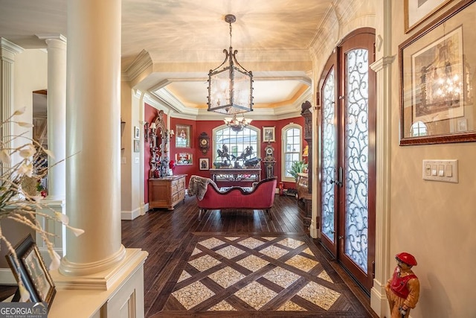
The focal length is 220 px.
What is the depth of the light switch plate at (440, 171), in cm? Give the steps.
Endpoints: (422, 171), (458, 171)
True size ≈ 21.1 cm
Apparent size = 458 - 422 = 36 px
Distance from the camera = focal length · true size / apparent size = 220 · 21.1 / 36 = 128.9 cm
